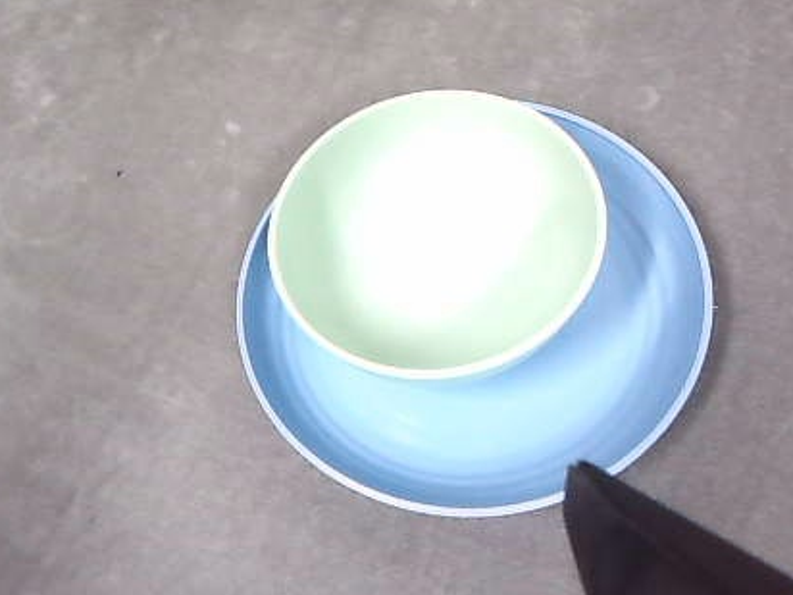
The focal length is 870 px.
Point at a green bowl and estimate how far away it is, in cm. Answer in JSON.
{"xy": [437, 228], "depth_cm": 42.2}
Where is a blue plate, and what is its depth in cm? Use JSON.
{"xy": [480, 445], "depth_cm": 36.6}
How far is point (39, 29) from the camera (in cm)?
55.5
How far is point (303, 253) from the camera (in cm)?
39.6
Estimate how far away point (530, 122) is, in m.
0.376
